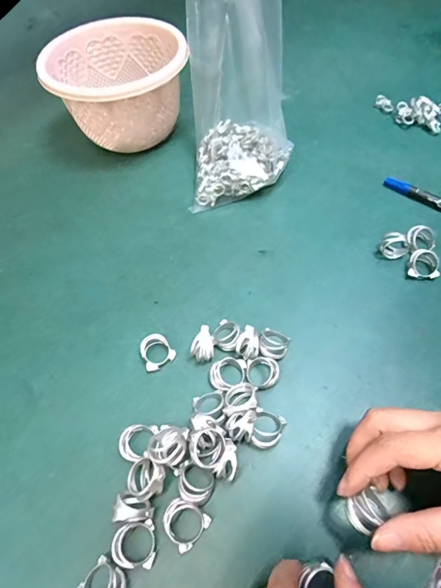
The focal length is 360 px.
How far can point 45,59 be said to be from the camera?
1.148ft

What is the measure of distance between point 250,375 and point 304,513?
9.1 centimetres

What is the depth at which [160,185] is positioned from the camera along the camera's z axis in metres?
0.373

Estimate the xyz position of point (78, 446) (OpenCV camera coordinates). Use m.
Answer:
(-0.098, 0.105, 0.245)

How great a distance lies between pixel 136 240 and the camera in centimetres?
33.6

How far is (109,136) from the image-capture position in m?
0.375

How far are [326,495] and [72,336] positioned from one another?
0.715 feet

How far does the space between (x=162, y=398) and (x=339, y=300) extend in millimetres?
161

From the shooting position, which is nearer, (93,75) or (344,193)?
(344,193)

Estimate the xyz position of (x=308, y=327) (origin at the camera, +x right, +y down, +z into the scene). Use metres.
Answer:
(0.070, 0.026, 0.281)

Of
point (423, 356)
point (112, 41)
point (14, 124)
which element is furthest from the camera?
point (14, 124)

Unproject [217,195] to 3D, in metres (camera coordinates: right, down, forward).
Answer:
(-0.003, -0.095, 0.346)

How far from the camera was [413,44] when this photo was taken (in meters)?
0.492

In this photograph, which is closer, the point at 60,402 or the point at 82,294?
the point at 60,402

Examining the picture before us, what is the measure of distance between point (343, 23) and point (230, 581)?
0.694m

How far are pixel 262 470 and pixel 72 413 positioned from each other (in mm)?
139

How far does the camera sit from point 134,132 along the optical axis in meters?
0.367

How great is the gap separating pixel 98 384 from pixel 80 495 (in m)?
0.072

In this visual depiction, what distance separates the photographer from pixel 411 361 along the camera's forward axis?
0.265m

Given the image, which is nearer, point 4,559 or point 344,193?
point 4,559

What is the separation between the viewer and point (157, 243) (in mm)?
334

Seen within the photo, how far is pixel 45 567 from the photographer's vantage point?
0.691ft

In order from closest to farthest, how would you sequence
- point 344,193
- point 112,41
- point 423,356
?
point 423,356, point 344,193, point 112,41
